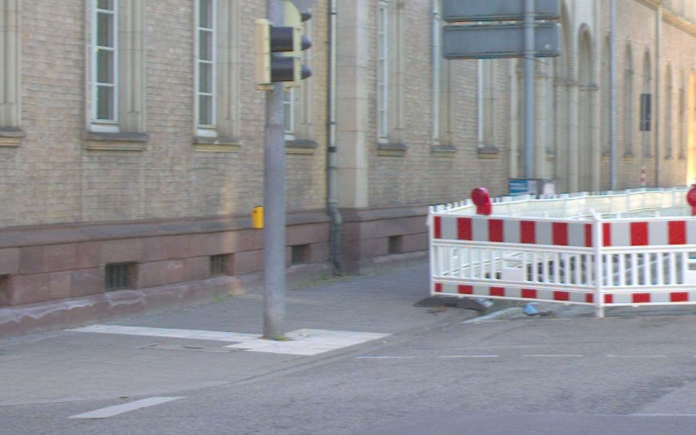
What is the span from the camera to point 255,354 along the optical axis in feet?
58.4

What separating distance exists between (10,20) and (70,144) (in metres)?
1.45

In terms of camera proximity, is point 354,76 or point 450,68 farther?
point 450,68

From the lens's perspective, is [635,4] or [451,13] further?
[635,4]

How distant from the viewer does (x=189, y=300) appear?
22.6 m

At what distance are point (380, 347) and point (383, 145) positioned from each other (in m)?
10.0

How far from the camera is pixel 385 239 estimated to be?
28688 mm

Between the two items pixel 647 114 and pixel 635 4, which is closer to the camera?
pixel 635 4

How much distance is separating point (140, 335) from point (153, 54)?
392 cm

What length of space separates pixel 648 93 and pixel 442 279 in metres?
26.3

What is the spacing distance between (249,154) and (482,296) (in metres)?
3.27

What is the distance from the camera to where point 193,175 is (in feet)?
75.7

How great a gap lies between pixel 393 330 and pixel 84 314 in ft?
10.0

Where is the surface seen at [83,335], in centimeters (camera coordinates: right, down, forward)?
(-232, 103, 1889)

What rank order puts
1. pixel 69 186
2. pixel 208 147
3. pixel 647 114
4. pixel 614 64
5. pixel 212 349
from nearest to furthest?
pixel 212 349 → pixel 69 186 → pixel 208 147 → pixel 614 64 → pixel 647 114

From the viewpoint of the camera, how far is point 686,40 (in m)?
61.2

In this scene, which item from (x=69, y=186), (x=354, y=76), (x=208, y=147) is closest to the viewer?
(x=69, y=186)

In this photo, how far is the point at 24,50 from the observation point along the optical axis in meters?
19.1

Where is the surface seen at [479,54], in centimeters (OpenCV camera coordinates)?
(198, -243, 3218)

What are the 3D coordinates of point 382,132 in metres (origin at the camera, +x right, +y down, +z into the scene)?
(0.46, -1.14, 28.86)

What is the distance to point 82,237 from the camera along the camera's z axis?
20.0m

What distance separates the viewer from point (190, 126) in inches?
906

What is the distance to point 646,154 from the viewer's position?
5206 centimetres
